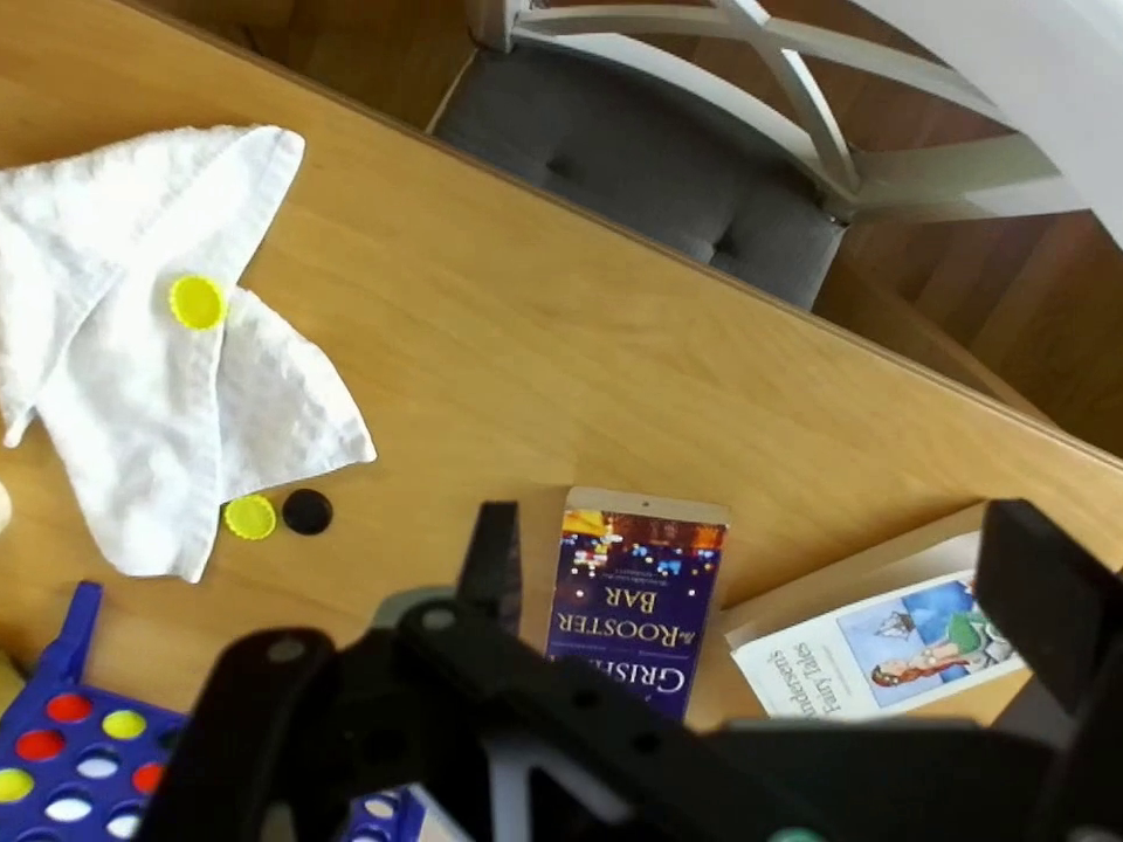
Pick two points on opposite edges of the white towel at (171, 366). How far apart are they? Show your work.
Actual size ≈ 24.8 cm
Edges: (123, 143), (211, 546)
Size in the image = √((211 − 123)² + (546 − 143)²) = 412 px
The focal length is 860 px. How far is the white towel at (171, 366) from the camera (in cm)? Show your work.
Distance = focal length × actual size ÷ size in the image = 860 × 24.8 ÷ 412 = 51.8 cm
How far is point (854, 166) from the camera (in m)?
0.658
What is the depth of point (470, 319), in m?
0.512
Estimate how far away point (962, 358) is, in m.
0.779
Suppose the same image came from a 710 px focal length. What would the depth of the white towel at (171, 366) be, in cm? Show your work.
Distance = focal length × actual size ÷ size in the image = 710 × 24.8 ÷ 412 = 42.7 cm
